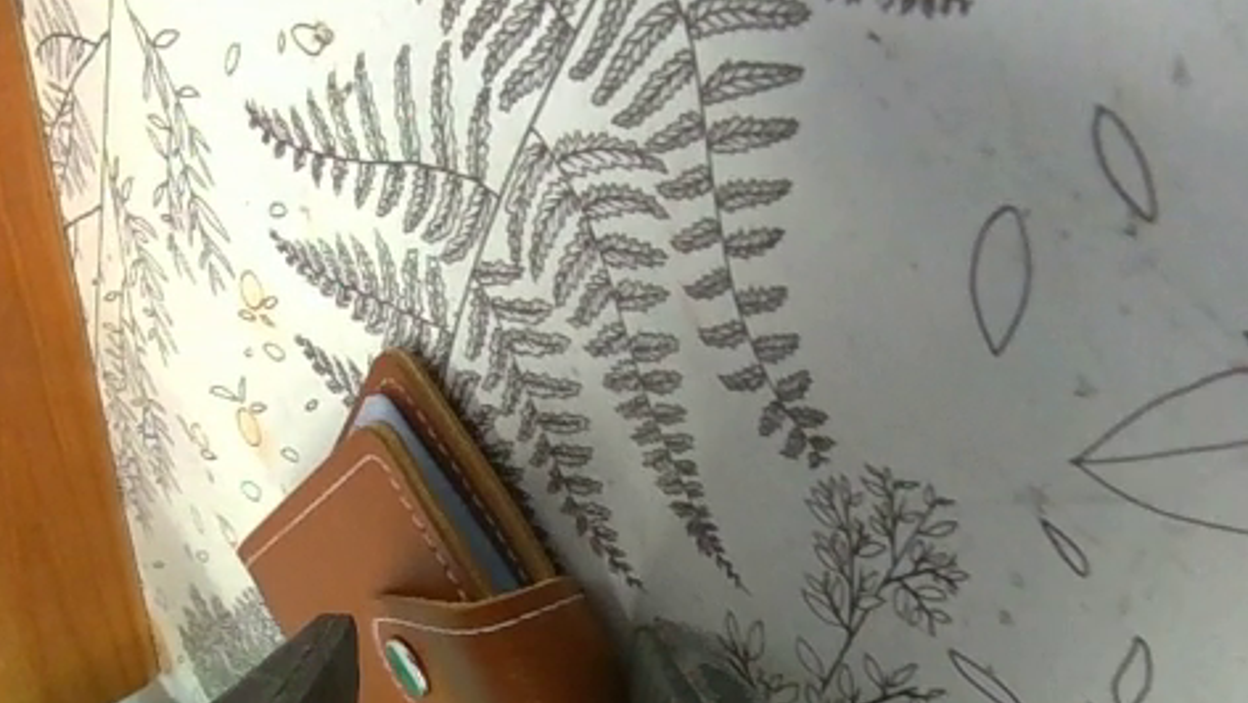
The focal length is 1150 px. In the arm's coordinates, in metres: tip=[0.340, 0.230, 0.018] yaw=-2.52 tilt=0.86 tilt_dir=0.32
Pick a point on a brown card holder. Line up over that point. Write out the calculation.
Brown card holder: pixel (487, 667)
Spot straight below the gripper: (496, 647)
Offset right in the picture: about 0.000 m
Offset up in the picture: about -0.002 m
Picture right, in the arm's axes = (cos(yaw), sin(yaw)) = (cos(-2.52), sin(-2.52)) = (-0.813, -0.582)
Picture up, in the arm's axes = (-sin(yaw), cos(yaw)) = (0.582, -0.813)
Move = offset right * picture right + offset up * picture up = 0.000 * (-0.813, -0.582) + (-0.002) * (0.582, -0.813) = (-0.001, 0.002) m
Target = tip + move = (0.340, 0.230) + (-0.001, 0.002) = (0.339, 0.232) m
Distance to move = sqrt((-0.001)^2 + 0.002^2) = 0.002 m
Lined up to begin with (within 0.02 m)? 0.002 < 0.02, so yes
